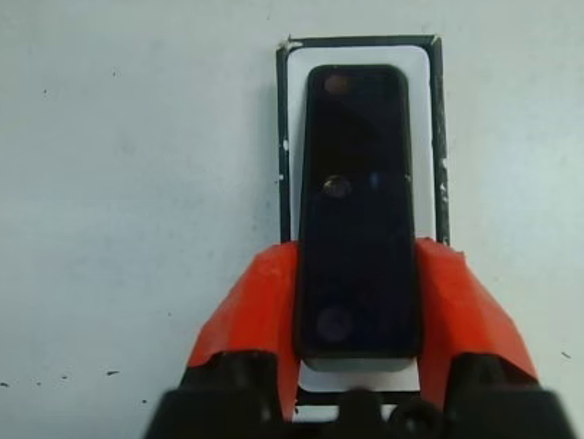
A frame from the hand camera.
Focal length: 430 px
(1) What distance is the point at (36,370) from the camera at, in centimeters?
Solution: 14.9 centimeters
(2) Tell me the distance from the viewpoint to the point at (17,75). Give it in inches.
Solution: 6.7 inches
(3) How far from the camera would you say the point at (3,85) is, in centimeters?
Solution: 17.0 centimeters
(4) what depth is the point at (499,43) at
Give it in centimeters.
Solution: 15.1 centimeters
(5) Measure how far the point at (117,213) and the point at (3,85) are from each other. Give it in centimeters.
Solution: 6.0 centimeters
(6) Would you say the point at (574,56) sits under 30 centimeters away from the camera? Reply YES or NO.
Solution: YES
